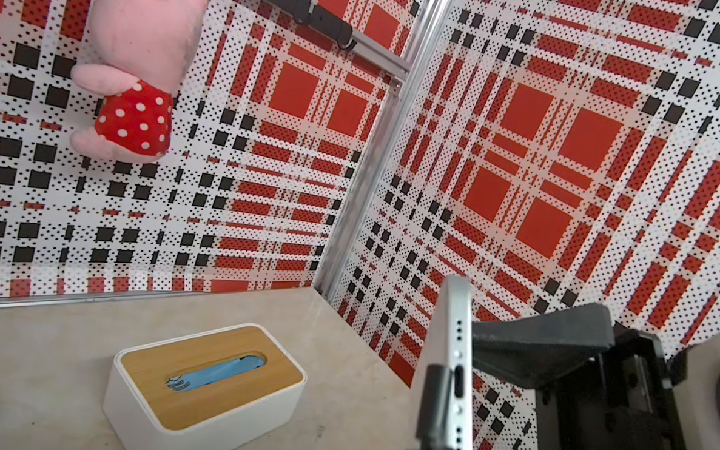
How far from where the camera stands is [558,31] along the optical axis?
24.09 inches

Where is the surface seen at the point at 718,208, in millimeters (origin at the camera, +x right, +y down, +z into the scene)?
(451, -20, 449)

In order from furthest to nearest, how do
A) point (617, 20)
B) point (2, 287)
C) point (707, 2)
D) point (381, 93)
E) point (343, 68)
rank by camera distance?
1. point (381, 93)
2. point (343, 68)
3. point (2, 287)
4. point (617, 20)
5. point (707, 2)

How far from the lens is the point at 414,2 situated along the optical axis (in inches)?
29.58

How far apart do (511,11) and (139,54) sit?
550mm

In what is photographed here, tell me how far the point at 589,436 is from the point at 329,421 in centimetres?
45.6

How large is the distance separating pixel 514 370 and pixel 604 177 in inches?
18.50

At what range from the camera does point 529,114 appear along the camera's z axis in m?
0.64

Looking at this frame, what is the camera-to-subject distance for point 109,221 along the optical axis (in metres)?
0.65

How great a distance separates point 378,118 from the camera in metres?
0.82

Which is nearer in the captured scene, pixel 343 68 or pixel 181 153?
pixel 181 153

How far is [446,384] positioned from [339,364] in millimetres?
618

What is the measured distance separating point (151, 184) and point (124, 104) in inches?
7.37

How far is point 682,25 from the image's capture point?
492mm

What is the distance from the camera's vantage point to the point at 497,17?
0.69m

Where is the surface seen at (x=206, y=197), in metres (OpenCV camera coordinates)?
(-0.237, -0.040, 0.708)

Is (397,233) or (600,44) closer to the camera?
(600,44)

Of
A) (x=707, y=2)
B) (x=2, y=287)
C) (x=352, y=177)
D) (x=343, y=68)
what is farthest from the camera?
(x=352, y=177)

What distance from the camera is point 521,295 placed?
2.060 feet

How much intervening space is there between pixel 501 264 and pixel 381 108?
373 mm

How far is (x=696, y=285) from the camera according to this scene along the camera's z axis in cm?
46.1

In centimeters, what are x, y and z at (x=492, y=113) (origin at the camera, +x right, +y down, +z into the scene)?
(23.2, -17.9, 68.2)

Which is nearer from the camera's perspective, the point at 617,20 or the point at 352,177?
the point at 617,20
